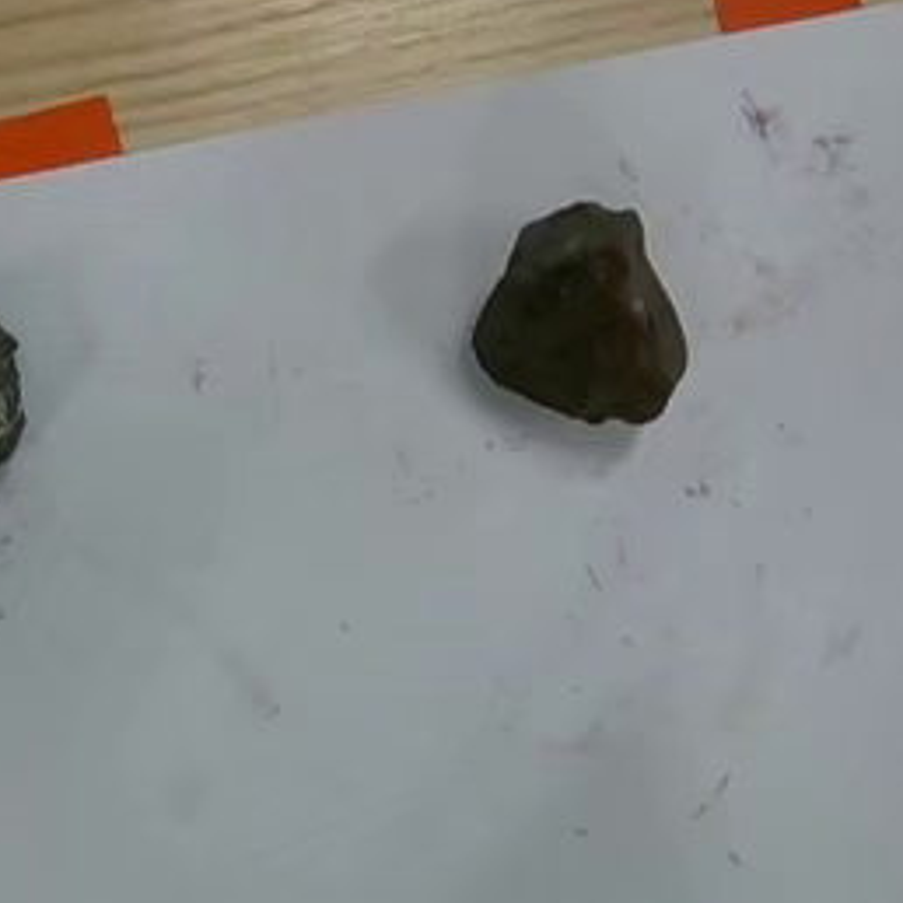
- Does the dark mineral at (582, 337) measure less than 0.015 meters from side to side? Reply YES or NO.
- NO.
- What is the distance between the camera and the dark mineral at (582, 337)?
- 0.166 meters.
- The dark mineral at (582, 337) to the white paper at (386, 827), how far?
- 0.069 meters.
